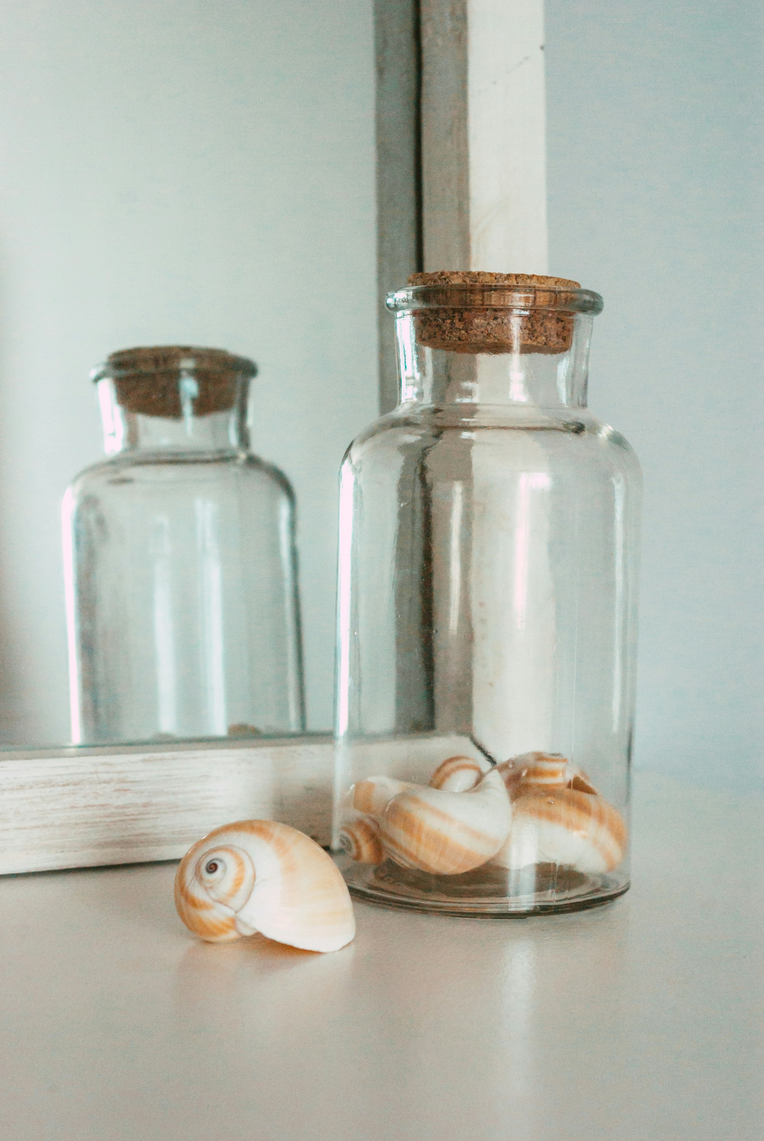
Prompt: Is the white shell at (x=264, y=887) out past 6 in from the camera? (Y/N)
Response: Y

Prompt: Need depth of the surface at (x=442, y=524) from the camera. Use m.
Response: 0.392 m

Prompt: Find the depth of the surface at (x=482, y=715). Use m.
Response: 0.424 m

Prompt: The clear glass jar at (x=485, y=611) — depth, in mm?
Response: 401 mm

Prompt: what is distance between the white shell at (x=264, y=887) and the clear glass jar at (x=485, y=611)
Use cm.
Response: 10.1 cm

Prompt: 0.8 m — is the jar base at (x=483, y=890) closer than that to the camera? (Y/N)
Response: Y

